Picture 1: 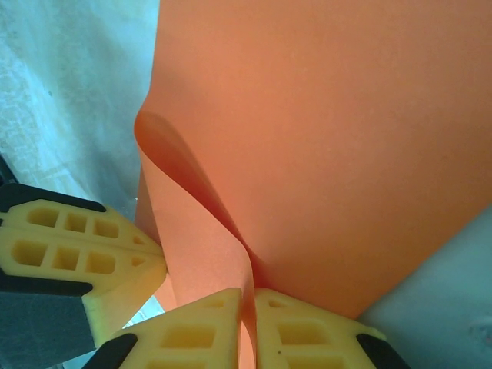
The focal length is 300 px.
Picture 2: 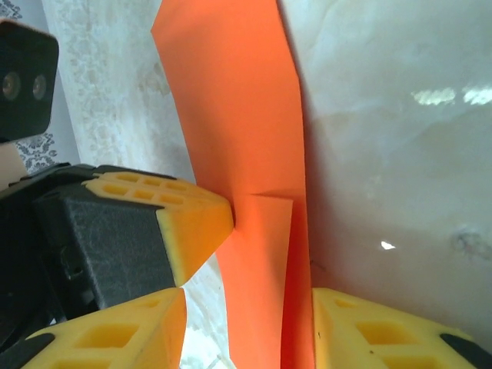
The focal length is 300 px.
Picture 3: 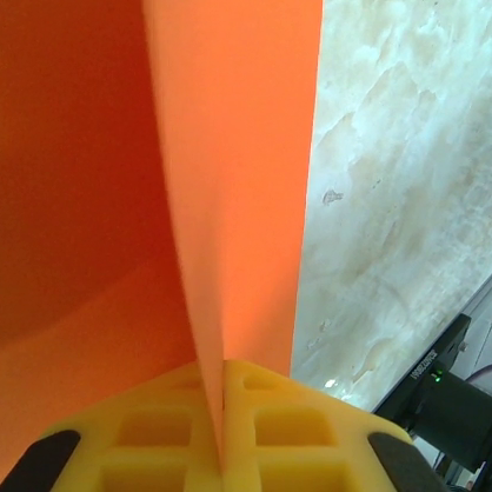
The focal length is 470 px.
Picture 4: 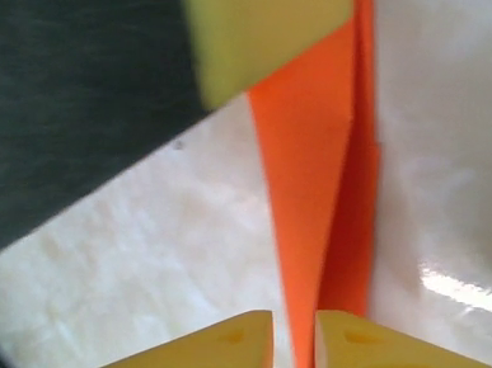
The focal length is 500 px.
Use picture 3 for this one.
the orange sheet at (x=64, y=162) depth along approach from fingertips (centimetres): 1
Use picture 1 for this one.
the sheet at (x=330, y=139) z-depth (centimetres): 6
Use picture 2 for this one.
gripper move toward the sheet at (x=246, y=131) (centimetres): 0 left, 4 up, 5 forward
